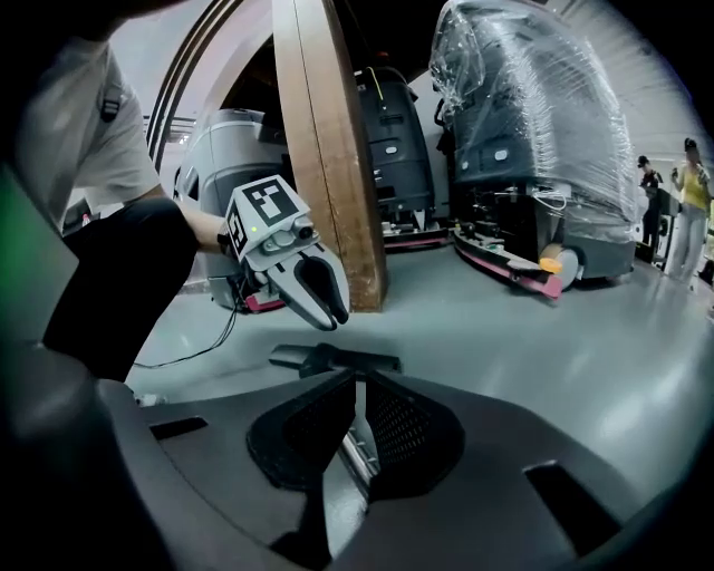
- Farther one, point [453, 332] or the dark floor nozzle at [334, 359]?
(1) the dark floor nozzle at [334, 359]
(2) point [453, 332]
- 2
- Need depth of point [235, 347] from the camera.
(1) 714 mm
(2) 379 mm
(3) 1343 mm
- 2
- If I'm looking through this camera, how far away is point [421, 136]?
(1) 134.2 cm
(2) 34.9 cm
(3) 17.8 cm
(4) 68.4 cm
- 4
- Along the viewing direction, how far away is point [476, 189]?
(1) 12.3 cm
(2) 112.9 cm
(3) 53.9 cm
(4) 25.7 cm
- 3
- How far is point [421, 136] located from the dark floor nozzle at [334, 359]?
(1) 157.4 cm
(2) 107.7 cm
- 2
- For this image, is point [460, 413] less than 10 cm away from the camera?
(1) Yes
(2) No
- 1
